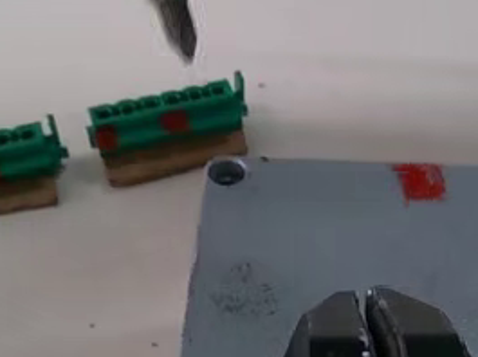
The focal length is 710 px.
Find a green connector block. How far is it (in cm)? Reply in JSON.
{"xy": [132, 123], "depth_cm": 21.6}
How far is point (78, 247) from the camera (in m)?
0.208
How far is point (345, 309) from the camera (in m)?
0.094
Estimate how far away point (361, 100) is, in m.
0.247
